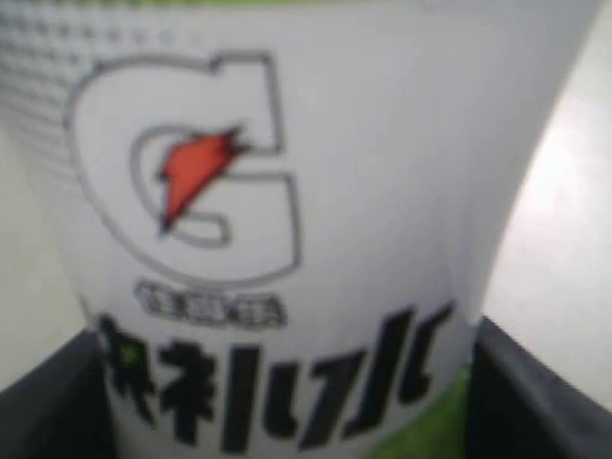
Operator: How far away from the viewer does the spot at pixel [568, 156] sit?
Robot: 11.0 inches
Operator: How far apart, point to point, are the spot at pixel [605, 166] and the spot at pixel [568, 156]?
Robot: 0.6 inches
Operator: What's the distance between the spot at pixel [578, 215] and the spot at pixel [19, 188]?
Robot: 9.2 inches
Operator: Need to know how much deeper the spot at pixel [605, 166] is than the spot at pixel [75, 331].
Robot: 3.1 inches
